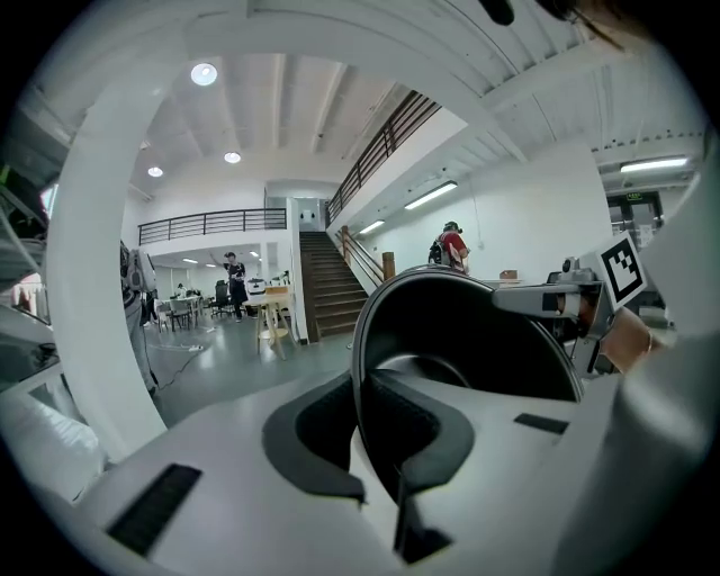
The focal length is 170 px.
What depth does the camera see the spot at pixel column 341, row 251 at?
477 centimetres
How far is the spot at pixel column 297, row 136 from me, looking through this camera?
420 centimetres
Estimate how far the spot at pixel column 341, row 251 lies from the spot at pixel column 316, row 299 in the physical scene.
211 centimetres
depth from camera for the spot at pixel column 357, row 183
362 centimetres
